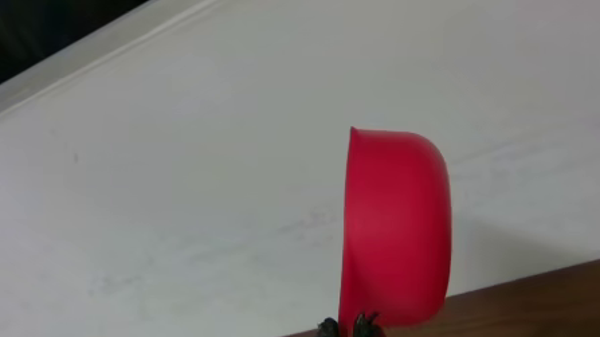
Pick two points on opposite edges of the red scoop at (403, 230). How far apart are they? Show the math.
Actual size ≈ 2.5 cm
Edge pixels: (346, 227), (450, 233)
Size in pixels = √((450 - 346)² + (233 - 227)²) = 104 px
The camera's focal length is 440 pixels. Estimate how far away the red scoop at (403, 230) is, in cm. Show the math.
Depth = focal length × actual size / size in pixels = 440 × 2.5 / 104 = 10.6 cm
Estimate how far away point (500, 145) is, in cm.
38.6
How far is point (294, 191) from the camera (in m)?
0.430
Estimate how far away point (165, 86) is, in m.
0.386
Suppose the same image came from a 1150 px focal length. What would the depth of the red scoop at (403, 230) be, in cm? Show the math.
Depth = focal length × actual size / size in pixels = 1150 × 2.5 / 104 = 27.6 cm
